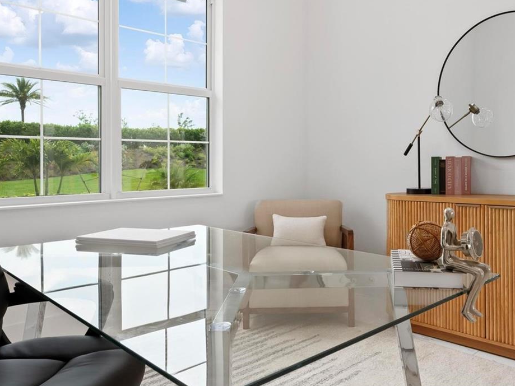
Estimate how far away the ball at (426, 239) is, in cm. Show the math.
Opposite edges: (424, 221), (424, 261)
Actual size ~ 10.8 cm
Apparent size = 261 - 221 = 40 px
Focal length ~ 450 px
Distance from the camera = focal length * actual size / apparent size = 450 * 10.8 / 40 = 121.5 cm
